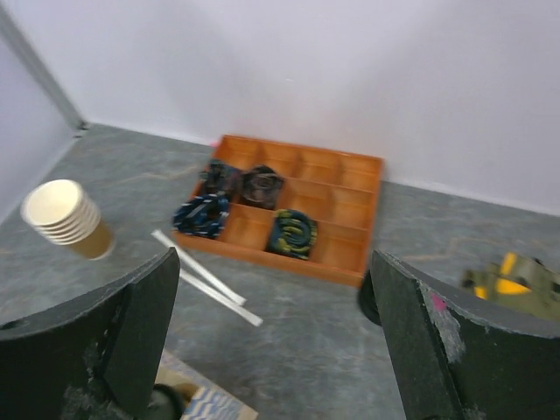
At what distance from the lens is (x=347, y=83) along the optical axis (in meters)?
0.58

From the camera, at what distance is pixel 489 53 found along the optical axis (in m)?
0.47

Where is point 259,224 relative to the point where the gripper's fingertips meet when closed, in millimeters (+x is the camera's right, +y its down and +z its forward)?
(-35, 6, 519)

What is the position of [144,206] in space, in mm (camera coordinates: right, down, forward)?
(-283, -10, 724)

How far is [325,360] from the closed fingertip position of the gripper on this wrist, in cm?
43.8

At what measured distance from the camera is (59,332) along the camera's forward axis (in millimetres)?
69

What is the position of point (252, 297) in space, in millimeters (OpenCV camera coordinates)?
(-45, 149, 593)

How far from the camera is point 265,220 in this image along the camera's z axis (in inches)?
25.88

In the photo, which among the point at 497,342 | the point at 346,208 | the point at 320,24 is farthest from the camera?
the point at 346,208

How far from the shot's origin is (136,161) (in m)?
0.80

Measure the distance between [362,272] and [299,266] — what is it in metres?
0.10

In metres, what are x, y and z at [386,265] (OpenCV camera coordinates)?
(0.041, 0.021, 0.129)

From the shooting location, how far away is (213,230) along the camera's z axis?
2.010 feet

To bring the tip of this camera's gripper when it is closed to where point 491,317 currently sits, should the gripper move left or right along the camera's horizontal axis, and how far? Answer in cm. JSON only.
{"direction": "right", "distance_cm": 5.0}

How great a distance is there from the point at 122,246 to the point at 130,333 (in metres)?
0.63

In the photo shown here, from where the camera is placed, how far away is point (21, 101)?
780mm

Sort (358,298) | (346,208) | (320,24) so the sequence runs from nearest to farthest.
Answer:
1. (320,24)
2. (358,298)
3. (346,208)

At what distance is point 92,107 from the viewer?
34.04 inches

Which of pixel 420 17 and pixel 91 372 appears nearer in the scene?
pixel 91 372

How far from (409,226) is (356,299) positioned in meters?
0.18

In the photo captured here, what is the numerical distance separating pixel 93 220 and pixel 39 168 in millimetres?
392

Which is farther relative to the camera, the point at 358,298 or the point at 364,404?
the point at 358,298

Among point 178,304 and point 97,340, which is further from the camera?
point 178,304

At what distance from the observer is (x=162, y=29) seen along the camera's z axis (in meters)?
0.61

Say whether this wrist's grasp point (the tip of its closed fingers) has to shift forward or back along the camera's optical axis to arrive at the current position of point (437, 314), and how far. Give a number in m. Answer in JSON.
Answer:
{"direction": "back", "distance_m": 0.061}

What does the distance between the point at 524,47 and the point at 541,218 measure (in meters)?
0.34

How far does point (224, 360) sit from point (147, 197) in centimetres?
38.6
